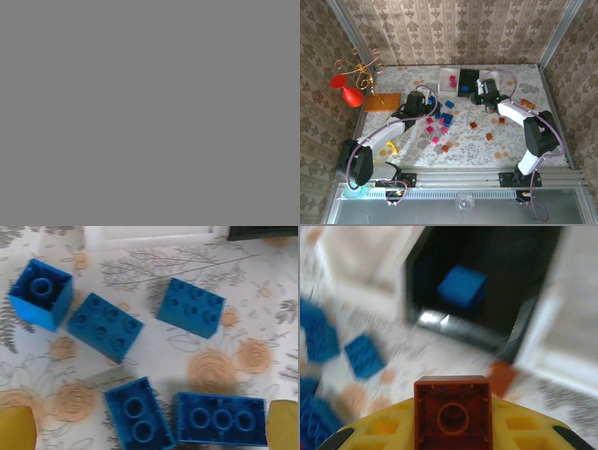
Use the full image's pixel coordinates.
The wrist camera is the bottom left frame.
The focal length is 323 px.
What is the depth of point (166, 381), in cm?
24.4
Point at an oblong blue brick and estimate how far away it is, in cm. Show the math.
Position in the image: (220, 418)
Opposite edges: (219, 443), (222, 396)
Apparent span = √((222 − 219)² + (443 − 396)²) = 47 px
Physical span ≈ 3.1 cm
Distance from the camera = focal length × physical span / apparent span = 323 × 3.1 / 47 = 21.3 cm
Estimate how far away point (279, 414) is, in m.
0.085
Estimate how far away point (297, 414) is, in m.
0.079
